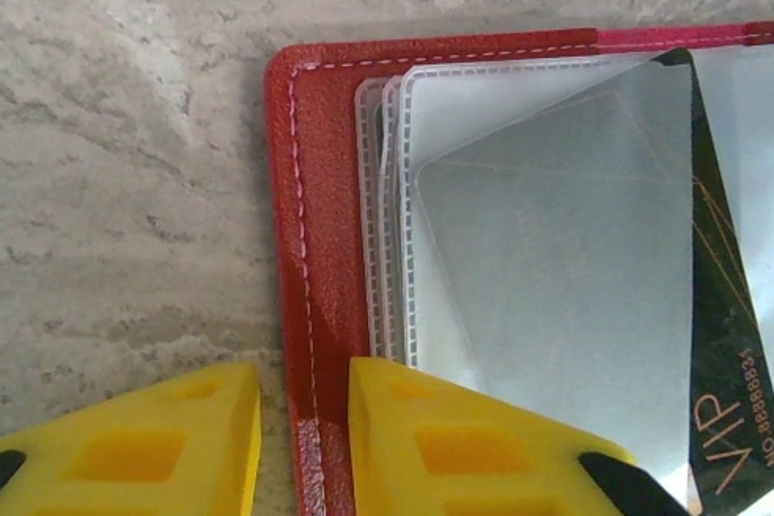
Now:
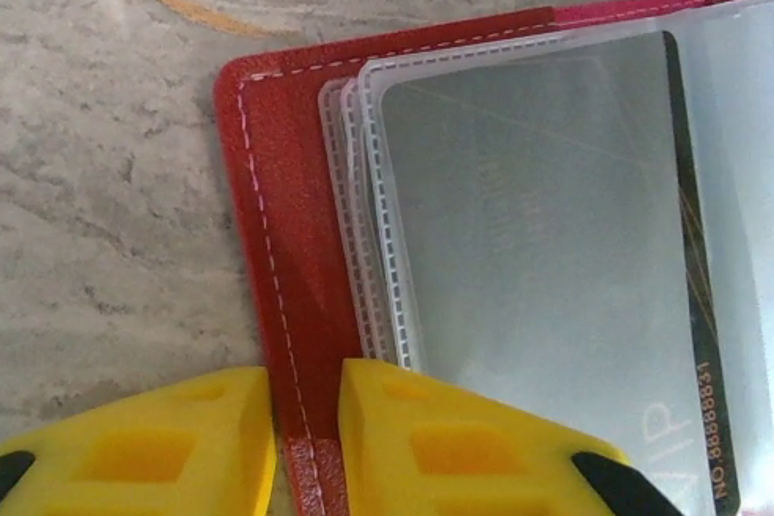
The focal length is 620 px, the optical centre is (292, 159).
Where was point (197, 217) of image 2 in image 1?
[253, 150]
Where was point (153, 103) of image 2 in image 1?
[209, 36]
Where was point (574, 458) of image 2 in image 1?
on the gripper
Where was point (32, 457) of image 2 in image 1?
on the gripper
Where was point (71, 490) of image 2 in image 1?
on the gripper
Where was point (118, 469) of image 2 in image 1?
on the gripper
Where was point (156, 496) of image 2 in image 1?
on the gripper
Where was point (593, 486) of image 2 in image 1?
on the gripper
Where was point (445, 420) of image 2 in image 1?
on the gripper
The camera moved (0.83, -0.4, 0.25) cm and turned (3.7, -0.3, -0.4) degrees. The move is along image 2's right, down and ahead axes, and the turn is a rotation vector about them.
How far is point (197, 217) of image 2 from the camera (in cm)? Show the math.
In image 1: (253, 150)
Lens distortion: small
Corrected for the turn = (253, 150) rotated by (-3.7, 0.3, 0.4) degrees = (256, 190)
Shift in x = 256 - 197 = 59 px
Pixels from centre = 256 - 292 = -36 px
Depth = (focal length · move right - pixels from centre · move ahead) / shift = (620 · 0.83 - (-36) · 0.25) / 59 = (514.6 - (-9)) / 59 = 523.6 / 59 = 8.9 cm
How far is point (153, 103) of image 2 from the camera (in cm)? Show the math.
In image 1: (209, 36)
Lens distortion: small
Corrected for the turn = (209, 36) rotated by (-3.7, 0.3, 0.4) degrees = (214, 77)
Shift in x = 214 - 153 = 61 px
Pixels from centre = 214 - 292 = -78 px
Depth = (focal length · move right - pixels from centre · move ahead) / shift = (620 · 0.83 - (-78) · 0.25) / 61 = (514.6 - (-19.5)) / 61 = 534.1 / 61 = 8.8 cm
